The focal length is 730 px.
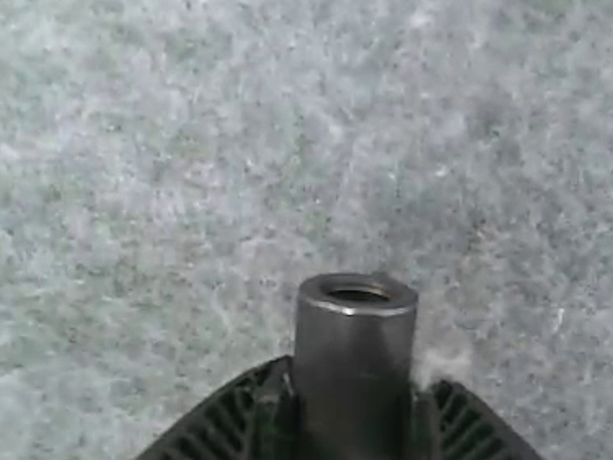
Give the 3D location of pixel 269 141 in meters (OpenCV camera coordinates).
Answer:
(-0.007, -0.017, 0.146)

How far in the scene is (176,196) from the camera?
145mm

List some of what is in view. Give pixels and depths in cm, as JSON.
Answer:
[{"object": "black sleeve", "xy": [352, 345], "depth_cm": 11.4}]

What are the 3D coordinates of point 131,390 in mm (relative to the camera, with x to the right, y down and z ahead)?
(-33, 30, 142)

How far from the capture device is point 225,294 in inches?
5.65

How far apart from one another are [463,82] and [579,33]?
0.026m

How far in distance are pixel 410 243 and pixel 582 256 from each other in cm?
3.6

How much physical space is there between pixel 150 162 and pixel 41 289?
31mm

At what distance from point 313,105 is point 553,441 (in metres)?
0.083

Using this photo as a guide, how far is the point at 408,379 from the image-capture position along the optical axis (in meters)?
0.121

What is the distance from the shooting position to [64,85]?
5.76 inches

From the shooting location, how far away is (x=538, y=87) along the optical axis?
0.478 feet

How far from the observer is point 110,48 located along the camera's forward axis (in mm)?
147

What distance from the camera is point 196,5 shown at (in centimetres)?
14.7

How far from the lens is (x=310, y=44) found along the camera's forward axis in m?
0.146
